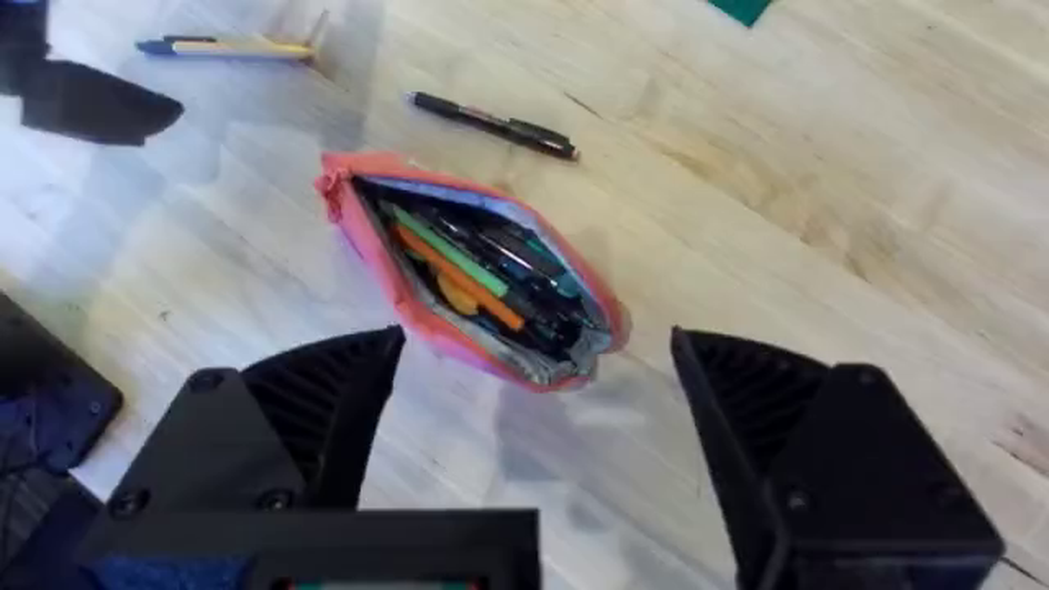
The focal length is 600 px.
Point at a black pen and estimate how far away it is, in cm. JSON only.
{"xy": [526, 133], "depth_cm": 43.8}
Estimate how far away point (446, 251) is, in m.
0.402
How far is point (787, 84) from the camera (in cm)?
42.8
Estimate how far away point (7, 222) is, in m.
0.489
